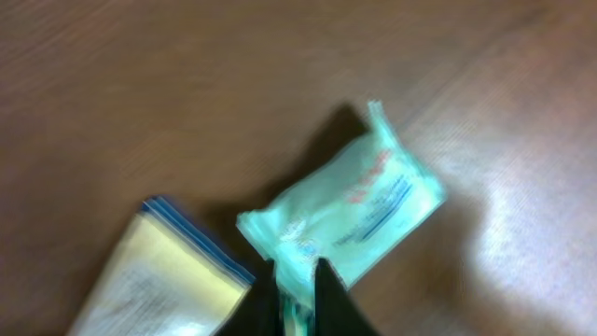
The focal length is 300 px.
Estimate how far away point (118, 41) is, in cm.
17.6
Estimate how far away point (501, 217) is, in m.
0.250
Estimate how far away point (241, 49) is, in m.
0.194
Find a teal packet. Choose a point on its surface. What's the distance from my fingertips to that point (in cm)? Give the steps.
Where the fingertips would meet: pixel (296, 275), depth ~ 9.5 cm
Teal packet: pixel (340, 217), depth ~ 17.0 cm
Ahead = object depth - fingertip depth = 17.0 - 9.5 = 7.5 cm
Right of the fingertips ~ 2.4 cm
Down from the fingertips ~ -0.6 cm
Total distance = sqrt(ahead**2 + right**2 + down**2) = sqrt(7.5**2 + 2.4**2 + (-0.6)**2) = 7.9 cm
